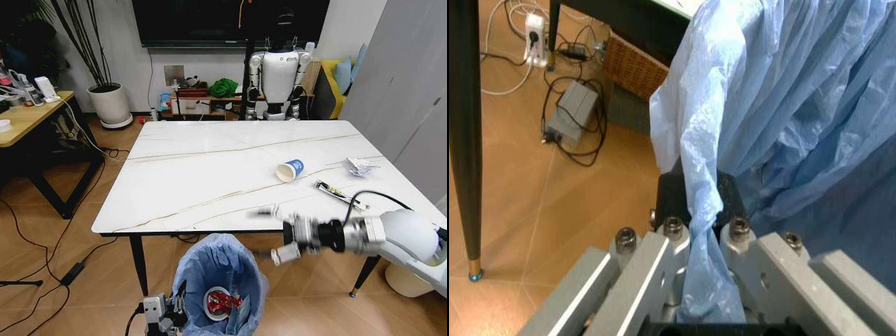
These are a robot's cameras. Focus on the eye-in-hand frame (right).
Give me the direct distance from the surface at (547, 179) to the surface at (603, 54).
about 66.0 centimeters
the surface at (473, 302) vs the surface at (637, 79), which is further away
the surface at (637, 79)
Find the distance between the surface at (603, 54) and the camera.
about 132.8 centimeters
